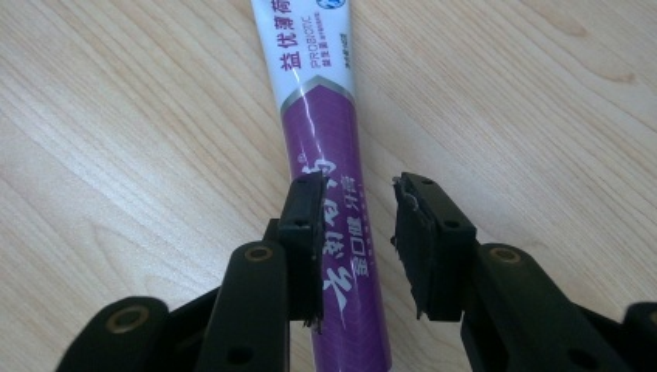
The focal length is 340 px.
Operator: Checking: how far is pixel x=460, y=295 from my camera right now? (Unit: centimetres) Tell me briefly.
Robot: About 7.8 cm.
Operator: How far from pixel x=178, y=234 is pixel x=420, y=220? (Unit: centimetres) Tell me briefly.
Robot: Roughly 10.6 cm in a straight line.
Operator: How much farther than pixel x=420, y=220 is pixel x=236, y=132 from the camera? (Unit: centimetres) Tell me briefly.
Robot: 6.5 cm, approximately.
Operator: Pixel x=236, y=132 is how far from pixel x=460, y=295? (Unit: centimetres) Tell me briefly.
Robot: Looks like 11.2 cm.
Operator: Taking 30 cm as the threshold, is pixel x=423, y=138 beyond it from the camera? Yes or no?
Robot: no
